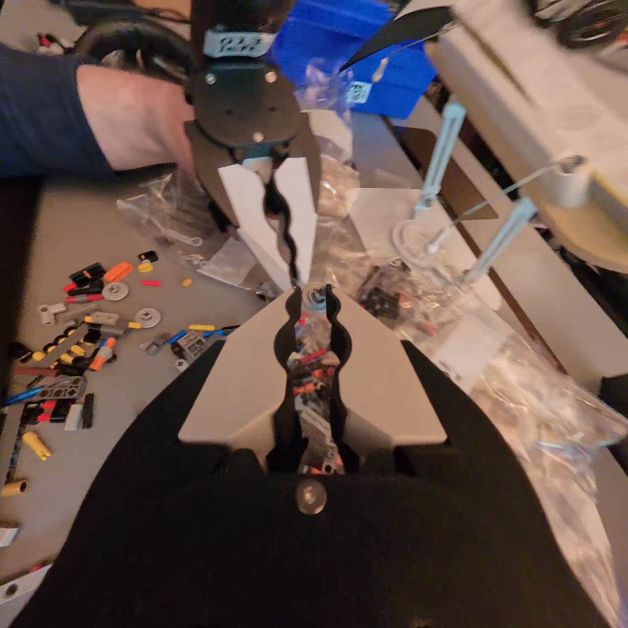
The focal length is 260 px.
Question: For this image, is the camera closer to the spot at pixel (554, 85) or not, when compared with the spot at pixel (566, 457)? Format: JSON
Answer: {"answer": true}

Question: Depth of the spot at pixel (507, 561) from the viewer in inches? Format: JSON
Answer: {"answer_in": 1.7}

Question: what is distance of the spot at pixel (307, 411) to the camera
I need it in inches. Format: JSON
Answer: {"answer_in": 8.1}

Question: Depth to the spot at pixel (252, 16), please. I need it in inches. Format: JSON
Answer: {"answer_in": 5.0}

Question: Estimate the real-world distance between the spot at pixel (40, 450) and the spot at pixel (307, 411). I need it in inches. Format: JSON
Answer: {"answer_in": 6.9}

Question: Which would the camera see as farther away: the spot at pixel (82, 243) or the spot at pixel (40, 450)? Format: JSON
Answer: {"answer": "spot at pixel (82, 243)"}

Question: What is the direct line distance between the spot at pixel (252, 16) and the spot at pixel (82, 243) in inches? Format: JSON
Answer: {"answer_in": 9.2}

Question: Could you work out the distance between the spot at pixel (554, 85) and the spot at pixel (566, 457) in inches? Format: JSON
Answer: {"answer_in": 10.5}

